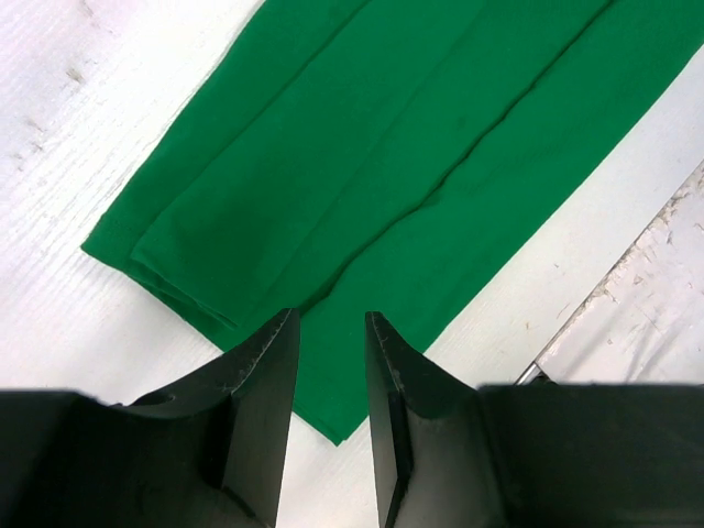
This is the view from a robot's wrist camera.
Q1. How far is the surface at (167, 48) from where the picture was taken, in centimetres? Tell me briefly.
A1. From where the picture was taken, the surface at (167, 48) is about 20.5 cm away.

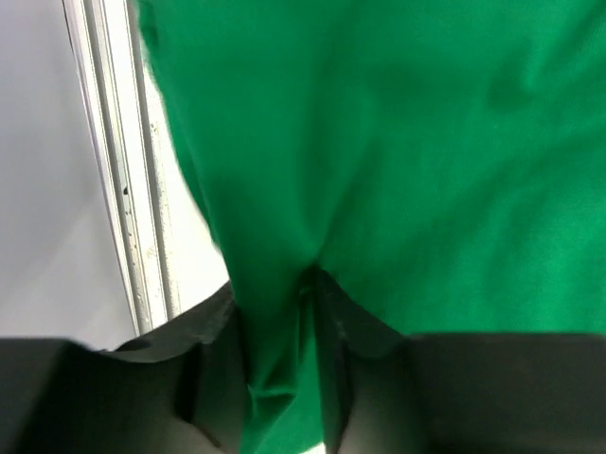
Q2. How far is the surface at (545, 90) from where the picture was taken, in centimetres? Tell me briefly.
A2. From where the picture was taken, the surface at (545, 90) is about 13.1 cm away.

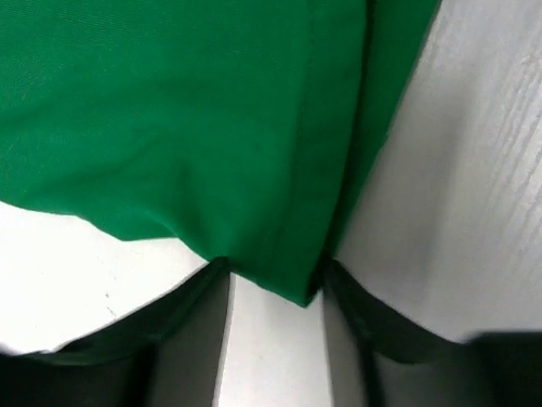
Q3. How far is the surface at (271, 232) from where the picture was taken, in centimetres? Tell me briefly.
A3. From where the picture was taken, the surface at (271, 232) is about 14.1 cm away.

